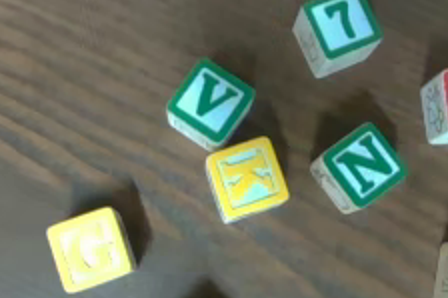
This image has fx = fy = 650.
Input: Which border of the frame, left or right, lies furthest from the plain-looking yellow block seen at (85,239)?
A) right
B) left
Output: A)
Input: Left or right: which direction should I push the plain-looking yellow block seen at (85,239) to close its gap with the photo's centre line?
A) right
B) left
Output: A)
